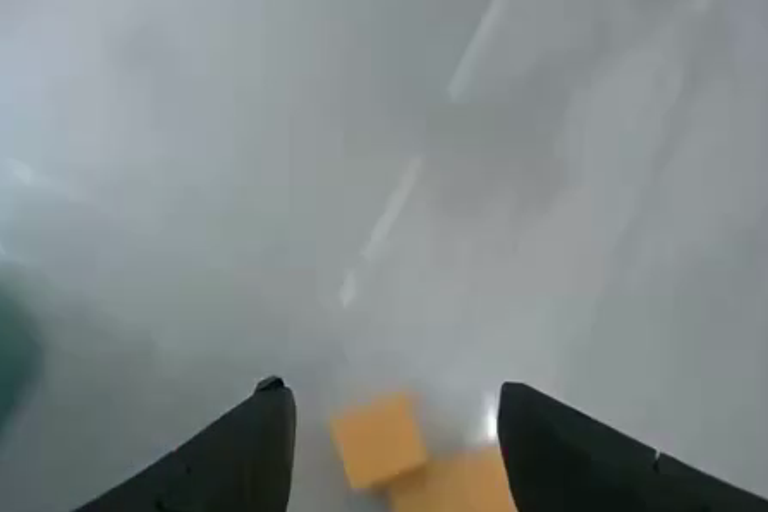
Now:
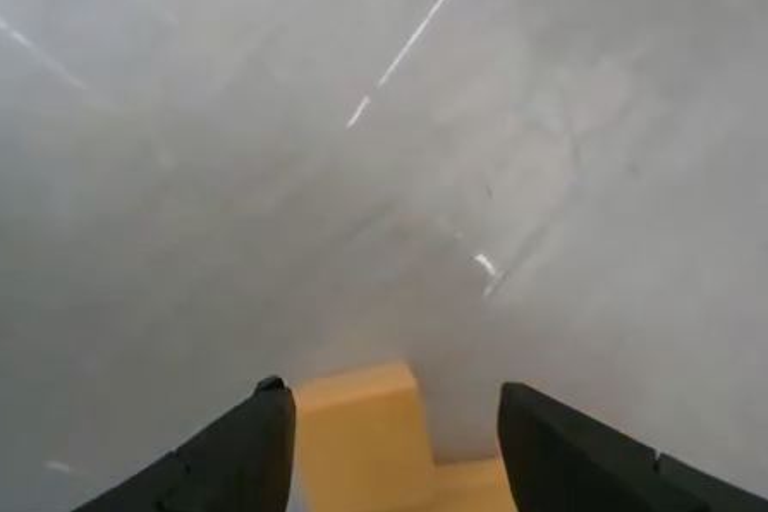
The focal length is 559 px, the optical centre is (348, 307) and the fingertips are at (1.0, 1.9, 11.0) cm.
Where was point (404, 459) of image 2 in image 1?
[403, 434]
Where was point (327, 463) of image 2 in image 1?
[356, 444]
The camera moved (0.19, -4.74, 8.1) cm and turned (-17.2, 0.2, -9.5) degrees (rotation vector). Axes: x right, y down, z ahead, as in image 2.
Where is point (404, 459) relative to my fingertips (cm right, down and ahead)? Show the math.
In image 1: (403, 434)
Lens distortion: small
Corrected for the turn = (403, 434) rotated by (17.2, -0.2, 9.5) degrees = (392, 272)
Shift in y = 272 - 459 = -187 px
Pixels from centre = 272 - 307 = -35 px
Depth = (focal length · move down - pixels from centre · move ahead) / shift = (559 · (-4.74) - (-35) · 8.1) / (-187) = (-2649.66 - (-283.5)) / (-187) = -2366.16 / (-187) = 12.7 cm
Right of the camera = (x - centre x) · depth / focal length = (404 - 348) · 12.7 / 559 = 1.3 cm
Down from the camera = (y - centre y) · depth / focal length = (459 - 307) · 12.7 / 559 = 3.5 cm
From the fingertips = (right, down, depth) - fingertips = (1.3, 3.5, 12.7) - (1.0, 1.9, 11.0) = (0.3, 1.6, 1.7) cm
Would the fingertips close on that exact spot? no
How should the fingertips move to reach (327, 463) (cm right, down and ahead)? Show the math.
In image 1: (356, 444)
Lens distortion: small
Corrected for the turn = (356, 444) rotated by (17.2, -0.2, 9.5) degrees = (345, 274)
Shift in y = 274 - 463 = -189 px
Pixels from centre = 274 - 307 = -33 px
Depth = (focal length · move down - pixels from centre · move ahead) / shift = (559 · (-4.74) - (-33) · 8.1) / (-189) = (-2649.66 - (-267.3)) / (-189) = -2382.36 / (-189) = 12.6 cm
Right of the camera = (x - centre x) · depth / focal length = (327 - 348) · 12.6 / 559 = -0.5 cm
Down from the camera = (y - centre y) · depth / focal length = (463 - 307) · 12.6 / 559 = 3.5 cm
From the fingertips = (right, down, depth) - fingertips = (-0.5, 3.5, 12.6) - (1.0, 1.9, 11.0) = (-1.5, 1.6, 1.6) cm
Would the fingertips close on that exact spot? no
